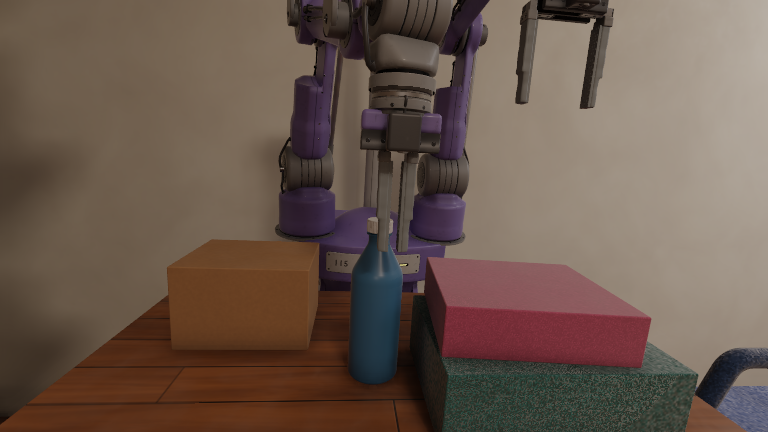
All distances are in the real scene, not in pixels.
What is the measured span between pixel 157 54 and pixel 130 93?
15.6 cm

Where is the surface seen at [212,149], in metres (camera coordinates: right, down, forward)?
(-0.589, -0.228, 1.183)

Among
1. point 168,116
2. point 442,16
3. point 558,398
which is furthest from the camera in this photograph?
point 168,116

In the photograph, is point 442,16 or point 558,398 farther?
point 558,398

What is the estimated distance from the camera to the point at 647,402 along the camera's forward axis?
37.3cm

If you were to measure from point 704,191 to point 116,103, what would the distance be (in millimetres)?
2192

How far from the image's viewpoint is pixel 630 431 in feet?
1.24

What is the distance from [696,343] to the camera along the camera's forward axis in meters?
1.51

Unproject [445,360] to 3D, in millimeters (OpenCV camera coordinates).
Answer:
(66, 156, 371)

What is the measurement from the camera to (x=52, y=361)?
1.27 meters

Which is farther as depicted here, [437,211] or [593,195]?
[593,195]

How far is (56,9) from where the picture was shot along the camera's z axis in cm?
106.8

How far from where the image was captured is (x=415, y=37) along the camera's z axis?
0.34 m

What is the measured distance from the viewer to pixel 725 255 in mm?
1442

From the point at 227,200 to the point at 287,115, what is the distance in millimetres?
367

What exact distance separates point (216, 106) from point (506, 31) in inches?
40.48

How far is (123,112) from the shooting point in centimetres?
113.7

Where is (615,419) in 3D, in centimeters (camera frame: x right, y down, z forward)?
(25.1, 22.1, 37.4)

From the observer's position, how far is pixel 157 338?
21.30 inches

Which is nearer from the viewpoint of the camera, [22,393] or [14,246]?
[14,246]

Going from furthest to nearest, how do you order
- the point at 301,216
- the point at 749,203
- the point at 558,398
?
the point at 749,203 → the point at 301,216 → the point at 558,398

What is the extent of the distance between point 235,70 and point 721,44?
1756 millimetres

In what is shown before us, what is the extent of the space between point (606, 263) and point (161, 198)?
1.71 meters
